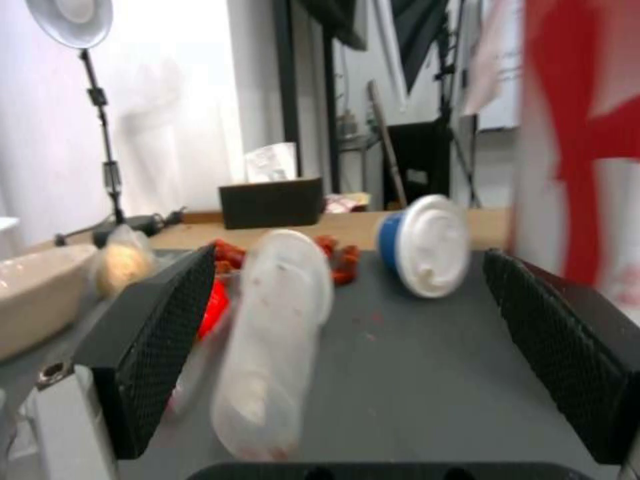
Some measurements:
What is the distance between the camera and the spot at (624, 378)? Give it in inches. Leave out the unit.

2.7

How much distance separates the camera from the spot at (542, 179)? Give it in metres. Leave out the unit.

0.282

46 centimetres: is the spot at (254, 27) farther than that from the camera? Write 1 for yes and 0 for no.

1

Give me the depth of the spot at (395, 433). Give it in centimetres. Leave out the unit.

22.9

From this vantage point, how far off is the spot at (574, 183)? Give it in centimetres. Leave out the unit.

23.3

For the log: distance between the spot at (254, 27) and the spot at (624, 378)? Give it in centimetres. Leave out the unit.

97.7

